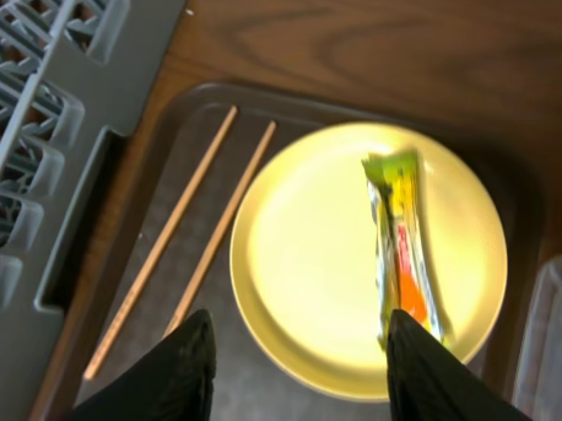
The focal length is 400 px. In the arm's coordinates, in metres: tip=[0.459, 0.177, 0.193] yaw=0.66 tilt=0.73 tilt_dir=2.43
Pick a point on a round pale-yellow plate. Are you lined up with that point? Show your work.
Round pale-yellow plate: pixel (303, 237)
Spot straight below the gripper: (346, 325)
Offset right in the image ~ -0.030 m
Offset up in the image ~ 0.063 m
Image right, in the arm's axes = (cos(yaw), sin(yaw)) = (cos(0.66), sin(0.66)) = (0.790, 0.613)
Image up, in the arm's axes = (-sin(yaw), cos(yaw)) = (-0.613, 0.790)
Move = offset right * image right + offset up * image up = -0.030 * (0.790, 0.613) + 0.063 * (-0.613, 0.790) = (-0.062, 0.031) m
New position = tip + move = (0.459, 0.177) + (-0.062, 0.031) = (0.397, 0.208) m
Distance to move = sqrt((-0.062)**2 + 0.031**2) = 0.069 m
Lined up (within 0.02 m)? 0.069 >= 0.02, so no
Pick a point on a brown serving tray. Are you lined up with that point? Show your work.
Brown serving tray: pixel (257, 392)
Spot straight below the gripper: (346, 325)
Offset right in the image ~ -0.065 m
Offset up in the image ~ -0.046 m
Image right, in the arm's axes = (cos(yaw), sin(yaw)) = (cos(0.66), sin(0.66)) = (0.790, 0.613)
Image up, in the arm's axes = (-sin(yaw), cos(yaw)) = (-0.613, 0.790)
Move = offset right * image right + offset up * image up = -0.065 * (0.790, 0.613) + (-0.046) * (-0.613, 0.790) = (-0.023, -0.076) m
New position = tip + move = (0.459, 0.177) + (-0.023, -0.076) = (0.436, 0.101) m
Distance to move = sqrt((-0.023)**2 + (-0.076)**2) = 0.079 m
Lined up (within 0.02 m)? 0.079 >= 0.02, so no
